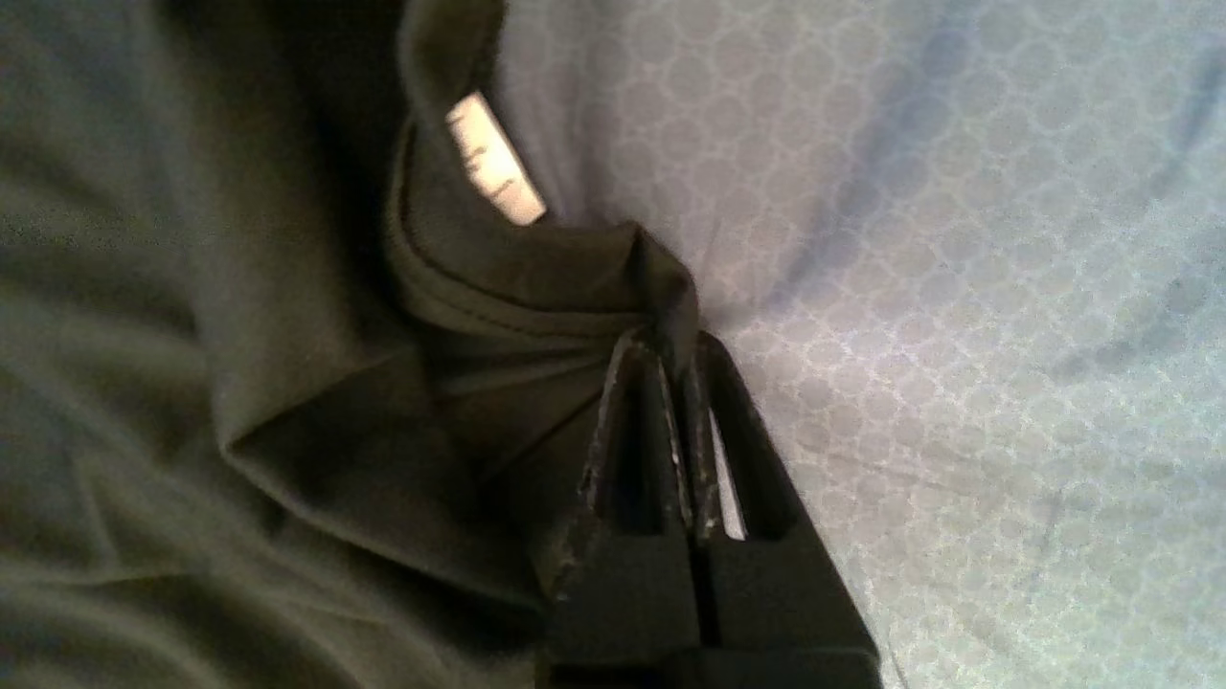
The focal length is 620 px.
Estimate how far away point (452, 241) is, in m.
0.11
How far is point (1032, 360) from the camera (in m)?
0.12
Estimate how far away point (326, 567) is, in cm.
12.3
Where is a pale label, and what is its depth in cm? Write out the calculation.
Pixel: (495, 160)
Edge pixels: (457, 102), (525, 225)
Size in pixels = √((525 − 457)² + (225 − 102)²) = 141 px
True size ≈ 2.3 cm
Distance = focal length × true size ÷ size in pixels = 620 × 2.3 ÷ 141 = 10.1 cm
